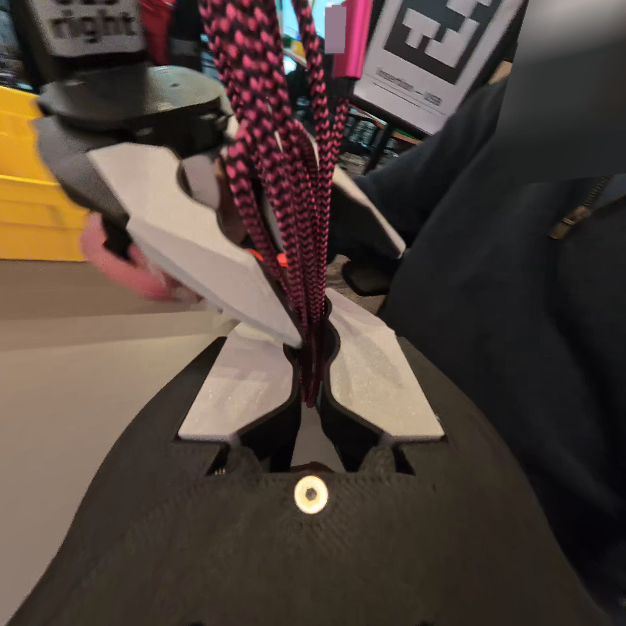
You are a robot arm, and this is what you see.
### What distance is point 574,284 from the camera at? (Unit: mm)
roughly 231 millimeters

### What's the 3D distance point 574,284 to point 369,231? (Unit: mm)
roughly 241 millimeters

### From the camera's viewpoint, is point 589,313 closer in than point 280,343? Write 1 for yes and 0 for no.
0

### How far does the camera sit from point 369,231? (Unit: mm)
roughly 106 millimeters

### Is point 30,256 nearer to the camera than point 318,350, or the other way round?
point 318,350

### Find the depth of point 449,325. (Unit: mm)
roughly 279 millimeters

